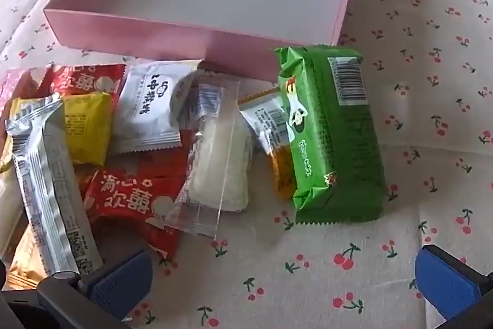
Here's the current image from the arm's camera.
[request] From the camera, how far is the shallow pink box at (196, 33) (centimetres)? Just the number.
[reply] 27.9
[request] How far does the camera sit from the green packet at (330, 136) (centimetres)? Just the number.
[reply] 22.3
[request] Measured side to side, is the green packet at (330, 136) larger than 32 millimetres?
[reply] Yes
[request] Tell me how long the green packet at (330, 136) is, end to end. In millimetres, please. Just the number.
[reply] 108
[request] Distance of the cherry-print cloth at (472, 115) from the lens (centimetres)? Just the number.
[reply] 29.7
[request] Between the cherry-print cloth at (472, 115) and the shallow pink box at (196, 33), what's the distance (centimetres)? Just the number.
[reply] 22.1
